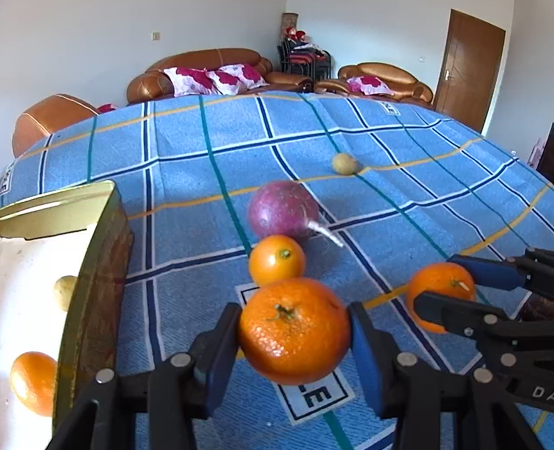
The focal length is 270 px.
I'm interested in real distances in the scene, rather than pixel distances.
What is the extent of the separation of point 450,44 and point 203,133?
434.5 cm

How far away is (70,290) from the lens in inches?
5.16

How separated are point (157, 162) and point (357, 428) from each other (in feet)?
1.00

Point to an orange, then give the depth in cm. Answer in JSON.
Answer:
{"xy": [437, 288], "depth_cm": 12.8}

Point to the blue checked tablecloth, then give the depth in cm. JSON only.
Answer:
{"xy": [388, 188], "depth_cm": 27.6}

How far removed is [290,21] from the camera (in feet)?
11.28

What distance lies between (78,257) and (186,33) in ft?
10.32

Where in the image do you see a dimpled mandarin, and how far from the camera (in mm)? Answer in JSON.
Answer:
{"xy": [294, 330], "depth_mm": 90}

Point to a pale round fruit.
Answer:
[64,291]

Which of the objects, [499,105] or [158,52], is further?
[499,105]

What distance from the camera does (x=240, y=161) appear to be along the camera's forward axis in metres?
0.30

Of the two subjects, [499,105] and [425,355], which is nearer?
[425,355]

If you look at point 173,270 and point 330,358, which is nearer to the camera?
point 330,358

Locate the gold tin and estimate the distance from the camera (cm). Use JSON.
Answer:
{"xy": [97, 275], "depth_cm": 12.7}

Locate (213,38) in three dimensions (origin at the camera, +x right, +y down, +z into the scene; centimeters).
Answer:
(-81.2, -228.6, 260.3)

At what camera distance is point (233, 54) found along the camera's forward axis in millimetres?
2713

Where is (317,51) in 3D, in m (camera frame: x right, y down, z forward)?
(0.558, -2.592, 3.313)

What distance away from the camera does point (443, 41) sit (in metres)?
2.61

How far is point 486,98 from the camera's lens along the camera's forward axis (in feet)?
9.01

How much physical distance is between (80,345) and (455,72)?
454.3 centimetres

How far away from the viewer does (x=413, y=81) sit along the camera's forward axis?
2.95 metres

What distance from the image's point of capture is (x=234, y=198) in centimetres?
25.3
